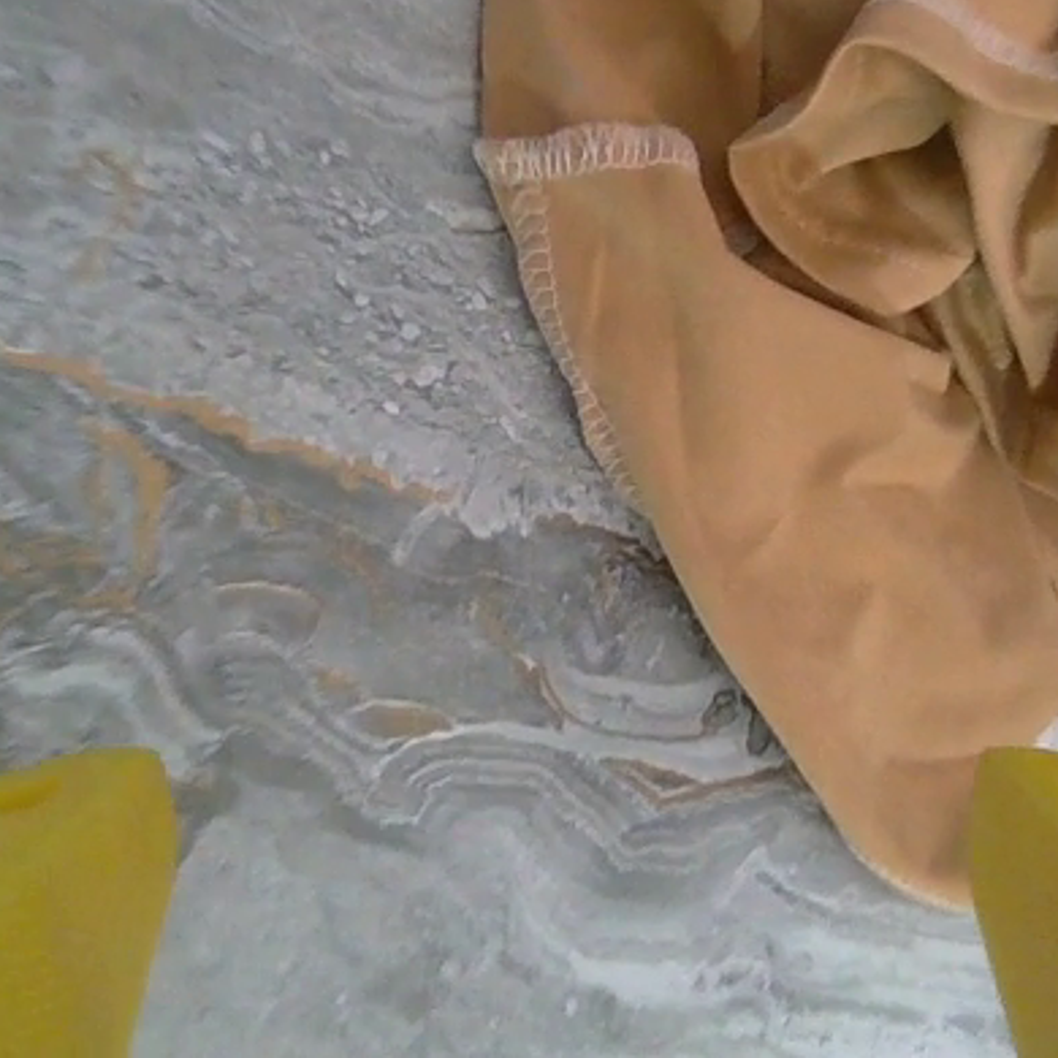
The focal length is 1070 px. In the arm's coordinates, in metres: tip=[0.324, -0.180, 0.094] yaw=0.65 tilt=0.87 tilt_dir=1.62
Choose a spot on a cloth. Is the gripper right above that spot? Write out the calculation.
Cloth: pixel (934, 109)
Spot straight below the gripper: (280, 750)
Error right in the picture ≈ 0.104 m
Error up in the picture ≈ 0.113 m
Picture right, in the arm's axes = (cos(yaw), sin(yaw)) = (cos(0.65), sin(0.65)) = (0.796, 0.605)
Picture up, in the arm's axes = (-sin(yaw), cos(yaw)) = (-0.605, 0.796)
Move = error right × picture right + error up × picture up = 0.104 × (0.796, 0.605) + 0.113 × (-0.605, 0.796) = (0.014, 0.153) m
Goal = tip + move = (0.324, -0.180) + (0.014, 0.153) = (0.338, -0.027) m
Length of the move = √(0.014² + 0.153²) = 0.154 m
Lined up (within 0.02 m)? 0.154 ≥ 0.02, so no
